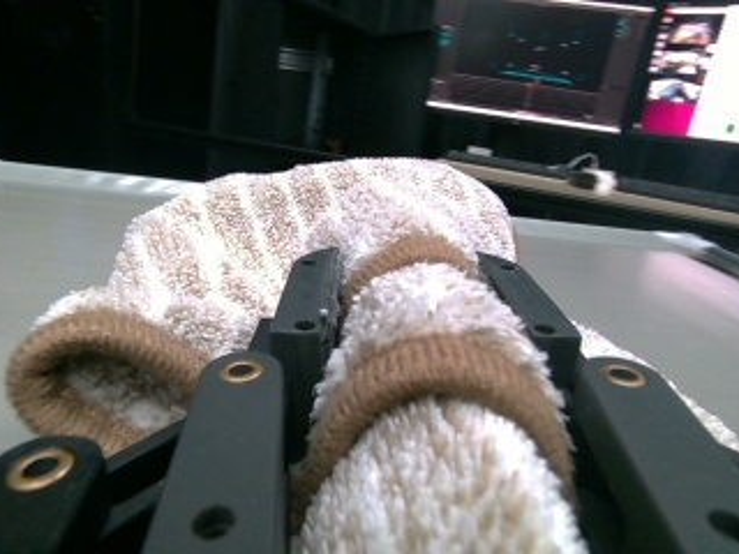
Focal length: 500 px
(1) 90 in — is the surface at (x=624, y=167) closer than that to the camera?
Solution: Yes.
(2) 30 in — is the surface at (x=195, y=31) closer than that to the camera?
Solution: No.
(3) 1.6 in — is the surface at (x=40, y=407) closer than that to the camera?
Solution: No.
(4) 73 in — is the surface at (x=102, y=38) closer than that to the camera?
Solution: Yes.
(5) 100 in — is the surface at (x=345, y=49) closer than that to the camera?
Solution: Yes.
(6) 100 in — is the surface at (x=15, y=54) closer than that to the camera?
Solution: Yes.
